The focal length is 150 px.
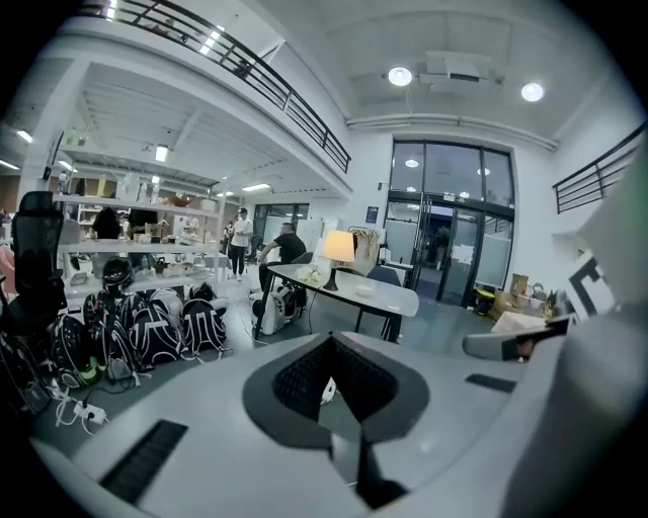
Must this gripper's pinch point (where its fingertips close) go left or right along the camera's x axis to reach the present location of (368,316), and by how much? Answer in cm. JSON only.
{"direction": "right", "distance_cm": 61.8}

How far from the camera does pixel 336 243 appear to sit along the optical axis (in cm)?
85.4

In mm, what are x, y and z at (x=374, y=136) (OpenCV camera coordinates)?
(1427, -3683, 3762)

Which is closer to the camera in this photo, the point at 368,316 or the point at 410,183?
the point at 368,316

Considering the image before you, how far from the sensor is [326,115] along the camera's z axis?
290.5cm

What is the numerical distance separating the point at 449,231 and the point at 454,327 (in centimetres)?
237.2

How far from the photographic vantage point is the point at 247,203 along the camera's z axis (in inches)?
219.33

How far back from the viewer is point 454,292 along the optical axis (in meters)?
3.168

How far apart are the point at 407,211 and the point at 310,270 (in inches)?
146.73

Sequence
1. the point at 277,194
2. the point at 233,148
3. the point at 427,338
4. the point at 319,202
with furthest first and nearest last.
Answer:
the point at 277,194
the point at 319,202
the point at 233,148
the point at 427,338

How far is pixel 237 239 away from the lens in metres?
3.328

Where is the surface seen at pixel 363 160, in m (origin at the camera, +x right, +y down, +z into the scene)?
(1.091, -2.867, 3.946)

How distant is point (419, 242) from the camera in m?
3.456

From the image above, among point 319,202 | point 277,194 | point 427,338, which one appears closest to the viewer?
point 427,338

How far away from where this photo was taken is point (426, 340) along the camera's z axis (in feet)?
5.467

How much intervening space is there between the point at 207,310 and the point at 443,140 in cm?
589.7

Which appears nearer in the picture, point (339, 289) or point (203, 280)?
point (339, 289)

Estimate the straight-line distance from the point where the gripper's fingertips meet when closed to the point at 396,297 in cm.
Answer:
98.3

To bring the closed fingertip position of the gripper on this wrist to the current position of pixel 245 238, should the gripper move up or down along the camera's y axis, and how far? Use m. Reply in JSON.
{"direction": "up", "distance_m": 0.545}

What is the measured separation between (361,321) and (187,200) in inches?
102.83

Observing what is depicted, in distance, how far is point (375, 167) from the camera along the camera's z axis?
382.4 centimetres

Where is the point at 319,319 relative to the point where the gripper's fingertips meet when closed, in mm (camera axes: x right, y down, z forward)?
(-99, 739, 1812)

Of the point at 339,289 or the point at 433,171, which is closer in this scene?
the point at 339,289

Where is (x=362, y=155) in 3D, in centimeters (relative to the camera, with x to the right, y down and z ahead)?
(107.4, -305.1, 394.9)

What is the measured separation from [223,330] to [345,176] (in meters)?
3.985

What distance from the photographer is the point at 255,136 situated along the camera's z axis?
166.7cm

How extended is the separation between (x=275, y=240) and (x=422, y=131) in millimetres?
4641
